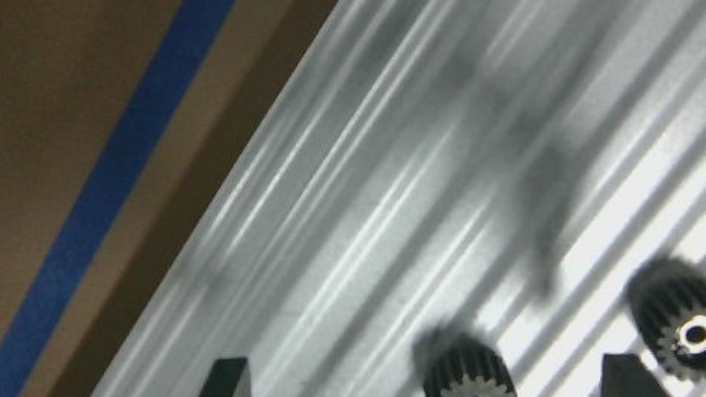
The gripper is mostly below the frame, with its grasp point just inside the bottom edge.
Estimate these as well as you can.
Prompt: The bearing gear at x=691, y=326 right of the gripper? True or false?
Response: True.

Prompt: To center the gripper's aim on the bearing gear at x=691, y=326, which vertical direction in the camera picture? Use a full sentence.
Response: In my own camera frame, to point at the bearing gear at x=691, y=326 I have to go up.

